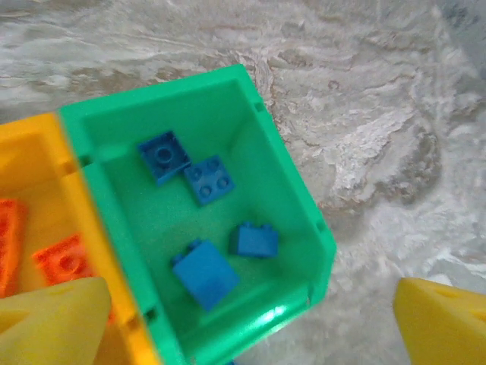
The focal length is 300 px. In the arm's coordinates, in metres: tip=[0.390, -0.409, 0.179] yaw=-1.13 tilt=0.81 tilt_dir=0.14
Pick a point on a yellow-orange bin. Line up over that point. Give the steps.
Yellow-orange bin: pixel (37, 160)
Spot straight below the gripper: (199, 288)
Gap right in the picture: about -0.106 m
Gap up in the picture: about 0.075 m
Picture right, in the arm's axes = (cos(yaw), sin(yaw)) = (cos(-1.13), sin(-1.13)) = (0.427, -0.904)
Picture up, in the arm's axes = (-sin(yaw), cos(yaw)) = (0.904, 0.427)
Move = gap right * picture right + gap up * picture up = -0.106 * (0.427, -0.904) + 0.075 * (0.904, 0.427) = (0.023, 0.128) m
Target = tip + move = (0.390, -0.409) + (0.023, 0.128) = (0.413, -0.281) m
Length of the move = sqrt(0.023^2 + 0.128^2) = 0.130 m
Lined up to begin with (within 0.02 m)? 0.130 >= 0.02, so no
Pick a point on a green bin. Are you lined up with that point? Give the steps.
Green bin: pixel (295, 193)
Spot straight below the gripper: (199, 288)
Gap right in the picture: about 0.054 m
Gap up in the picture: about 0.058 m
Picture right, in the arm's axes = (cos(yaw), sin(yaw)) = (cos(-1.13), sin(-1.13)) = (0.427, -0.904)
Picture up, in the arm's axes = (-sin(yaw), cos(yaw)) = (0.904, 0.427)
Move = gap right * picture right + gap up * picture up = 0.054 * (0.427, -0.904) + 0.058 * (0.904, 0.427) = (0.075, -0.024) m
Target = tip + move = (0.390, -0.409) + (0.075, -0.024) = (0.465, -0.433) m
Length of the move = sqrt(0.075^2 + (-0.024)^2) = 0.079 m
Lined up (within 0.02 m)? 0.079 >= 0.02, so no
